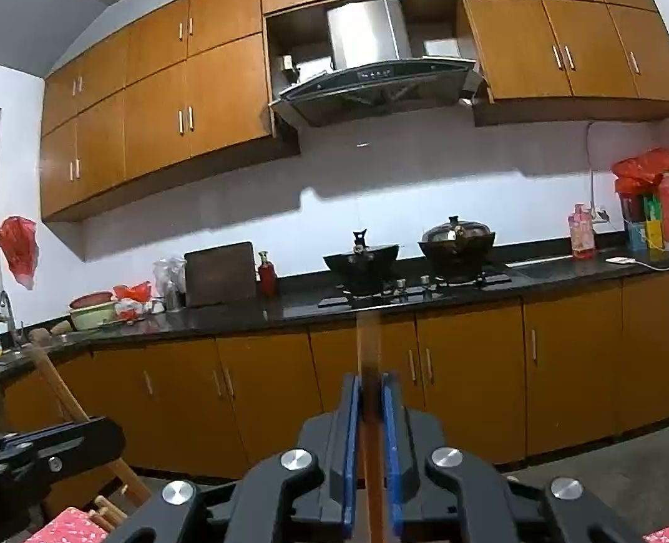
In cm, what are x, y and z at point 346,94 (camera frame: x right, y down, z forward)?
(3.8, -72.9, 146.8)

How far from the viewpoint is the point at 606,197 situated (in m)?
1.587

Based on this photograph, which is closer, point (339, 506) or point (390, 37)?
point (339, 506)

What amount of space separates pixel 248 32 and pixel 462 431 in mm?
1931

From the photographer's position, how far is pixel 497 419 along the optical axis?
1.258 metres

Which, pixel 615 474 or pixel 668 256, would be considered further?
pixel 668 256

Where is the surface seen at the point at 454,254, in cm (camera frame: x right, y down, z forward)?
(46.6, -6.8, 145.0)

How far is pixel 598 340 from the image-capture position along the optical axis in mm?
1151

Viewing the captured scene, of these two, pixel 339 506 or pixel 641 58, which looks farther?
pixel 641 58

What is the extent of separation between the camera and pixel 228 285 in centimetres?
195.1

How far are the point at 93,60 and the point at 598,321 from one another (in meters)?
2.848

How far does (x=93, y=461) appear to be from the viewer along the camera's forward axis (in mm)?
116

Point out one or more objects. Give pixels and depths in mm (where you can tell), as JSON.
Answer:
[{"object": "steel range hood", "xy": [372, 51], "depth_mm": 1474}, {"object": "chopstick", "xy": [372, 481]}, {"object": "black countertop", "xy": [560, 269]}]

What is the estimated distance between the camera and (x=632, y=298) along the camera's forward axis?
1107 mm

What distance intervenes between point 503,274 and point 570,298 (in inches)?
12.69

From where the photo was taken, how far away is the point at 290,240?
6.332 feet

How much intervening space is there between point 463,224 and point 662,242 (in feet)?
3.325

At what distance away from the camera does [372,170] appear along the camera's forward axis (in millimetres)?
1825
